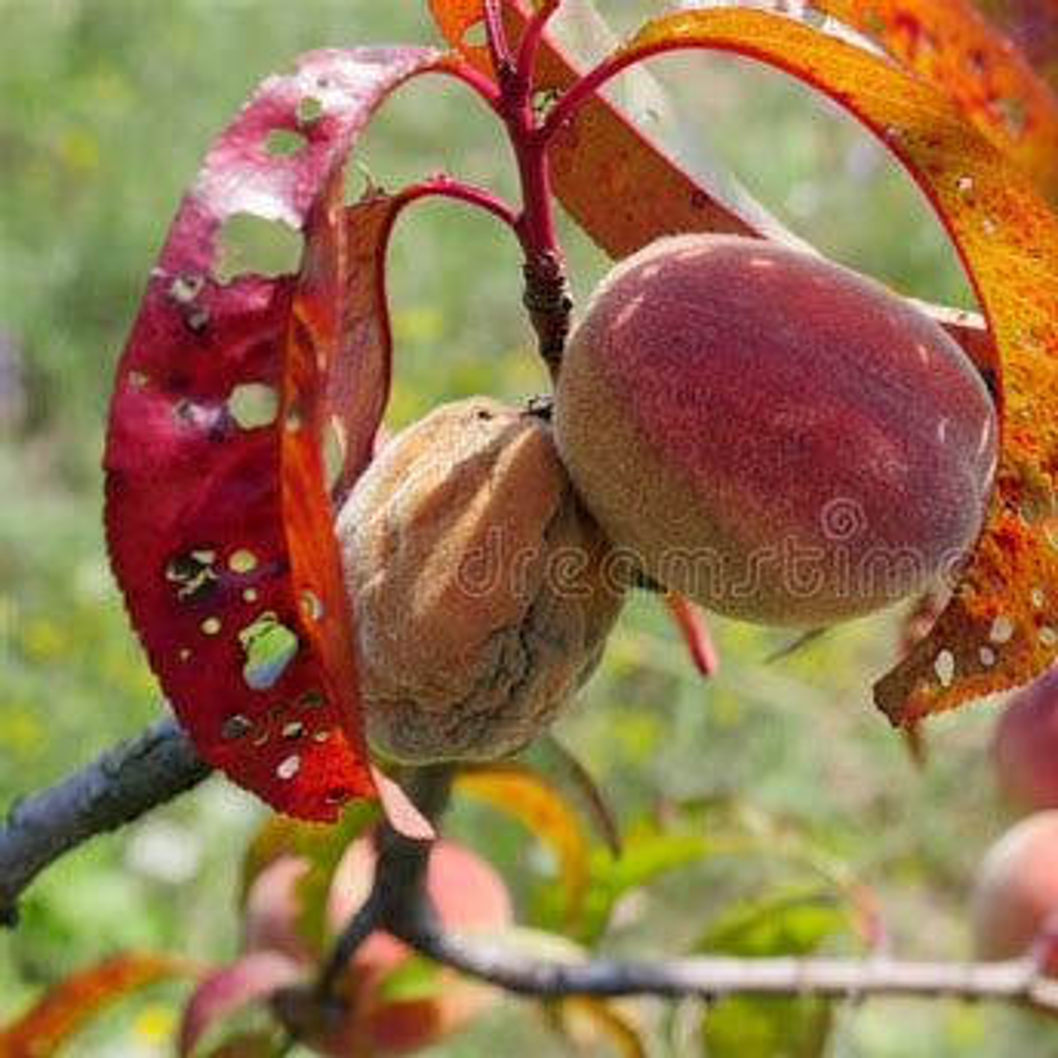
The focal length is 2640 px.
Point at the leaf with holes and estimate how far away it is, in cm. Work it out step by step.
Location: (253, 441)
Opposite edges: (241, 779), (272, 78)
Apparent span = sqrt((272 - 241)^2 + (779 - 78)^2) = 702 px
Physical span ≈ 7.7 cm
Depth = focal length * physical span / apparent span = 2640 * 7.7 / 702 = 29.0 cm
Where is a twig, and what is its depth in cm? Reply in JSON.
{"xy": [804, 985], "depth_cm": 46.4}
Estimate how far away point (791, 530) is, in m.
0.32
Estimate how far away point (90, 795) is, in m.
0.38
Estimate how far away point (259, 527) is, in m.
0.29
